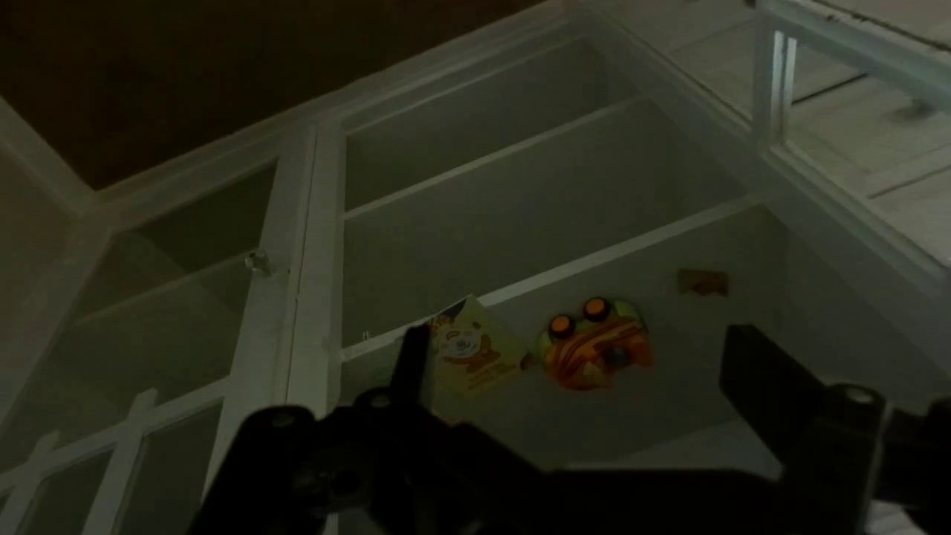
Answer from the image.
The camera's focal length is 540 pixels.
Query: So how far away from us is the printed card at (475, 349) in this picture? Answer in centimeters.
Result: 62.0 cm.
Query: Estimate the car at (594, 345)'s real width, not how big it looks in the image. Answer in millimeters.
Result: 78 mm.
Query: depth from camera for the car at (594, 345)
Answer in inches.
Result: 22.8 in.
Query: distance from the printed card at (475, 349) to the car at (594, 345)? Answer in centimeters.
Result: 13.3 cm.
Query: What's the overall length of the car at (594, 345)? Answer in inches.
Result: 4.7 in.
